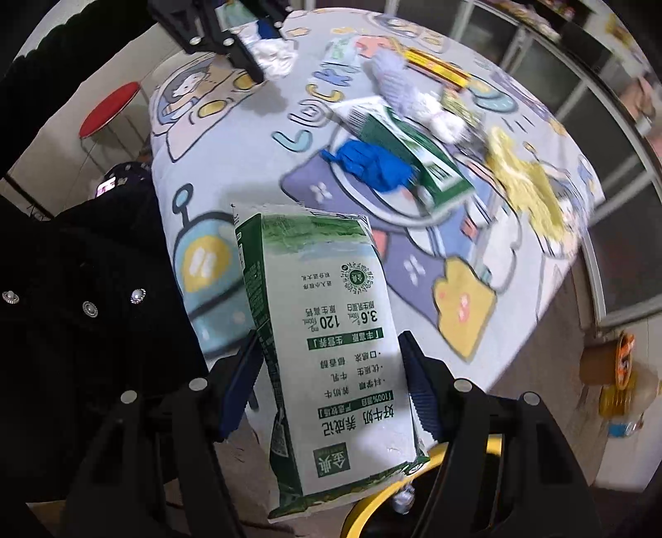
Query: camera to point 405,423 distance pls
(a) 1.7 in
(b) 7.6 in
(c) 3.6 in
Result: (c)
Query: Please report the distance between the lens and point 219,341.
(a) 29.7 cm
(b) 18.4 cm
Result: (b)
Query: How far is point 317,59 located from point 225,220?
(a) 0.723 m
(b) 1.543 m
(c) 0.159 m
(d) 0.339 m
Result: (d)
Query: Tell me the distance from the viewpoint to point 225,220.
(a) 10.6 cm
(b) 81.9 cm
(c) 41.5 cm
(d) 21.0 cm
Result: (d)
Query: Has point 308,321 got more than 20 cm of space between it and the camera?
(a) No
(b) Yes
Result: (a)
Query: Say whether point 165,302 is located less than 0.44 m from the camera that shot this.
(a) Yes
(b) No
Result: (a)
